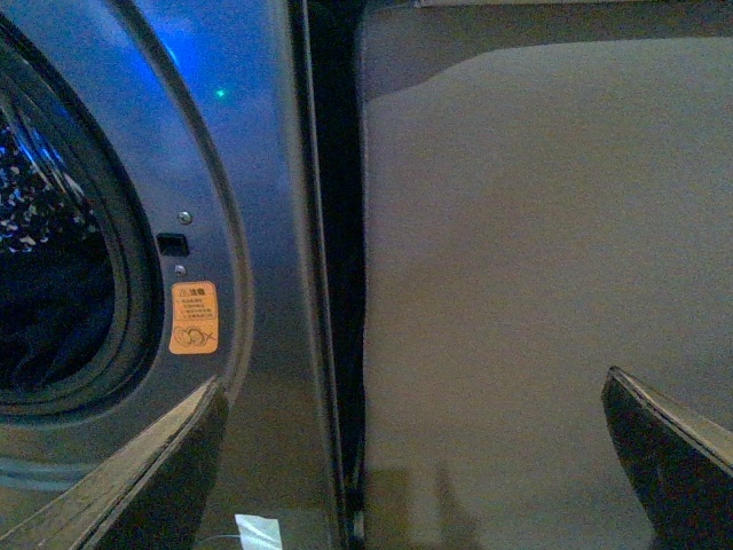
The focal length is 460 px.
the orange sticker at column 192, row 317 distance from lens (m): 0.29
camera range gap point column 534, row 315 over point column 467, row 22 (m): 0.07
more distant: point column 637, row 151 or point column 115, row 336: point column 115, row 336
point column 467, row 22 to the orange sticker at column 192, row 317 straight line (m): 0.22
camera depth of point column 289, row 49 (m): 0.20
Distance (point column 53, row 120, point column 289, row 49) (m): 0.13
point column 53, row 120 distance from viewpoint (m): 0.23
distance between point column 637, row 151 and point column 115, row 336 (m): 0.33
